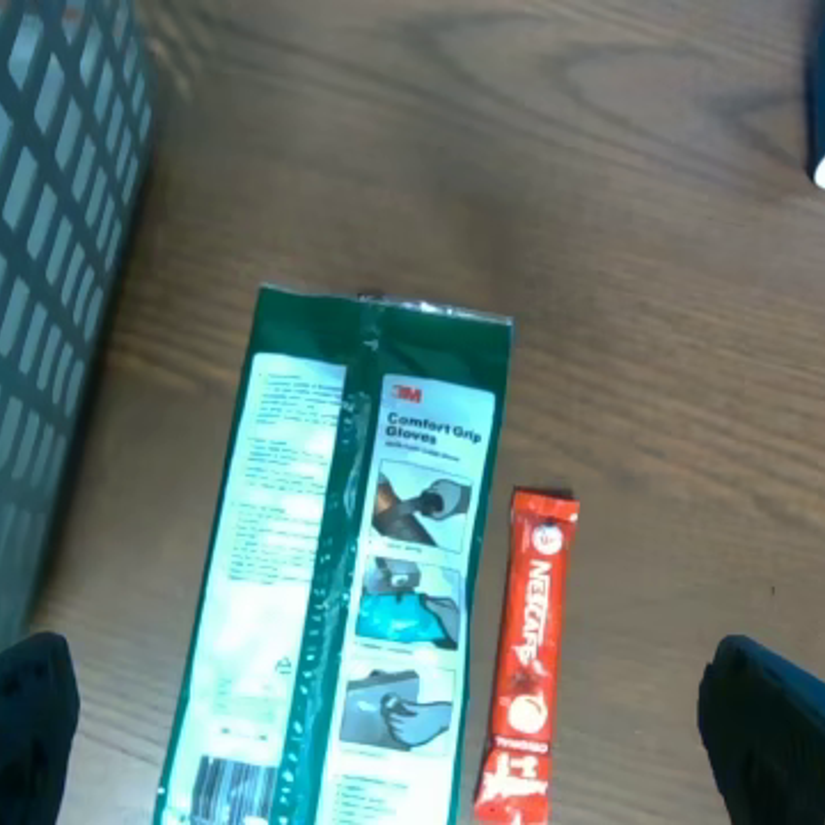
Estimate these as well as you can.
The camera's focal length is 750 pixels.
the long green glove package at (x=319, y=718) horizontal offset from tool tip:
2.9 cm to the left
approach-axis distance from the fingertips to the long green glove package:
17.4 cm
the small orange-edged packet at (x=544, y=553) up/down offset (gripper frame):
15.4 cm down
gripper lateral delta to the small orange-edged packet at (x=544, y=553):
8.1 cm to the right
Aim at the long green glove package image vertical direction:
Down
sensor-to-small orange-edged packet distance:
37.2 cm
